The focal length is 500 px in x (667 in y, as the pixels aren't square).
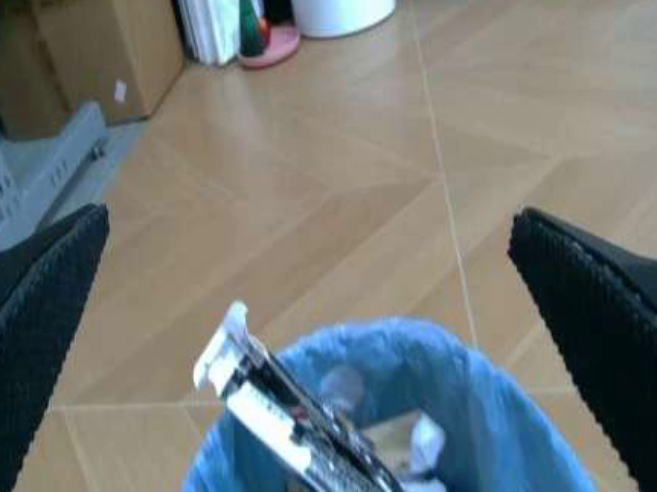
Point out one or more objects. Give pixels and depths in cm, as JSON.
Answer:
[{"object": "printed carton", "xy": [311, 442], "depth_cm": 32.7}]

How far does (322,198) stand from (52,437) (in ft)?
1.828

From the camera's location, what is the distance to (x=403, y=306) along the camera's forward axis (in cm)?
74.2

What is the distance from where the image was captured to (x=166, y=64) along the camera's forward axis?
5.004 feet

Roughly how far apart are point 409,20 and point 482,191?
0.793m

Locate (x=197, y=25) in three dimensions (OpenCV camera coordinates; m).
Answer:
(-0.428, -0.544, 1.561)

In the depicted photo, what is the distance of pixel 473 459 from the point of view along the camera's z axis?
0.350 m

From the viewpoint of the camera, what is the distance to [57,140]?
116.1cm

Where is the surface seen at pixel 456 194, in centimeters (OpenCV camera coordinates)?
(22.5, -7.0, 90.6)

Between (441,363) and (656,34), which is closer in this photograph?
(441,363)

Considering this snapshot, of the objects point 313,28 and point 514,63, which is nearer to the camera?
point 514,63

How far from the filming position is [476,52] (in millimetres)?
1290

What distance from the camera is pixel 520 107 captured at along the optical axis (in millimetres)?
1068

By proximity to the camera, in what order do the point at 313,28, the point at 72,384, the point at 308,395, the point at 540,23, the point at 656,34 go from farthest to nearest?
the point at 313,28 → the point at 540,23 → the point at 656,34 → the point at 72,384 → the point at 308,395

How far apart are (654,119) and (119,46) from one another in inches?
48.72

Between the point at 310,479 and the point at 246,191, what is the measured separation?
2.509 feet

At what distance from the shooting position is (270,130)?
1212 mm

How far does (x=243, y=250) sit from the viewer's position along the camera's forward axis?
0.904 m
